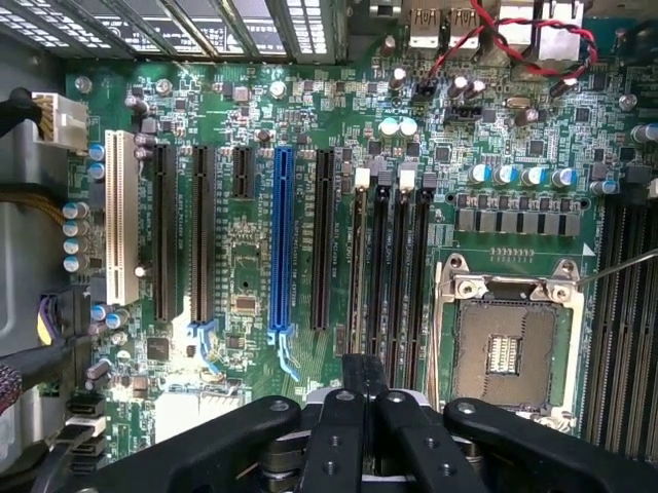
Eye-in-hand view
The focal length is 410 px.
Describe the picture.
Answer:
A black gripper is in front of a green computer motherboard with expansion slots, memory slots and an empty processor socket, inside a metal case.
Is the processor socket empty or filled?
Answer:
Empty
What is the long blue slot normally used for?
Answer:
Plugging in an expansion card
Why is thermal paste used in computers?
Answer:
It helps heat pass from the processor to its cooler.
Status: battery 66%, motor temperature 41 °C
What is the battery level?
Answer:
The battery level is 66%.
Find the distance between the motherboard located at <248, 103> and the camera. Report lengths in cm. Round it.
Answer:
The estimated depth of the motherboard located at <248, 103> from the camera is 20 cm.
